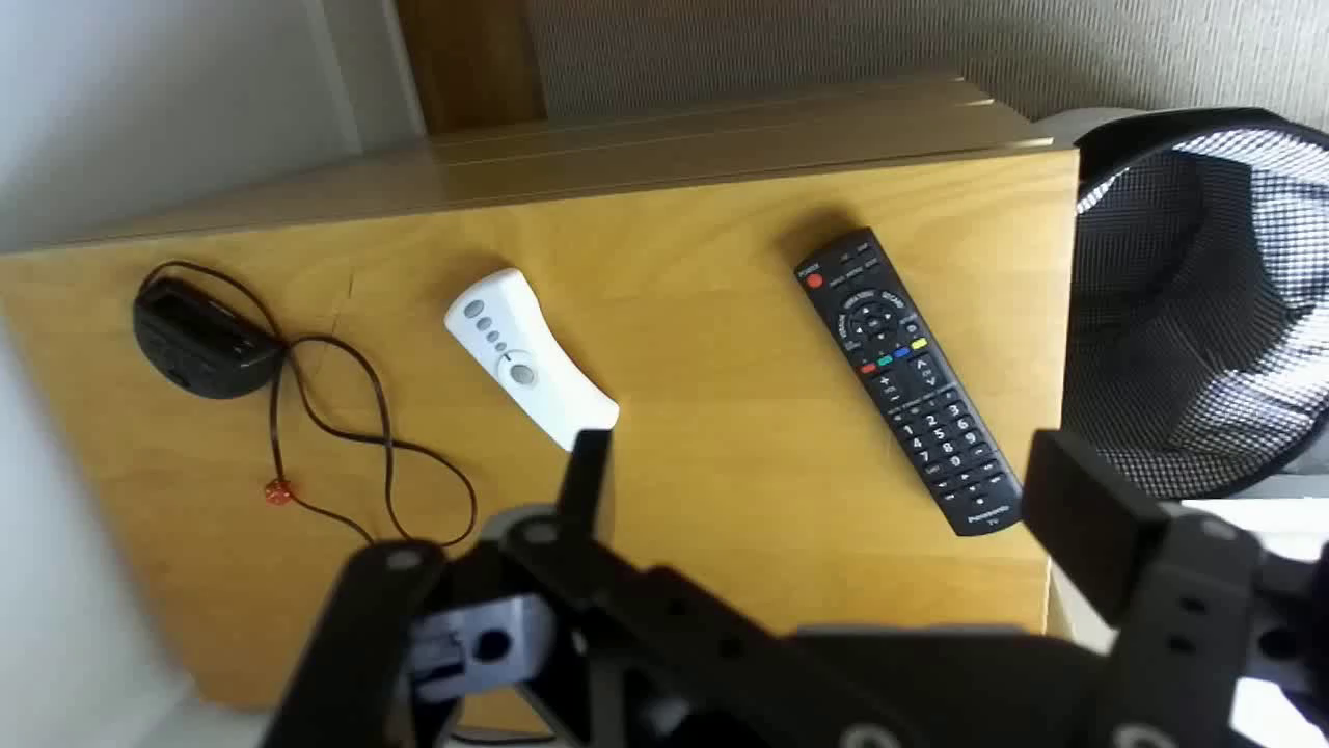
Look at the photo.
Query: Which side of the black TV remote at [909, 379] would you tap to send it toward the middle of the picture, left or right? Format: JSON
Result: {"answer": "right"}
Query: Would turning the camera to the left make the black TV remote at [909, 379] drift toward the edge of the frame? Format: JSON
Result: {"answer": "yes"}
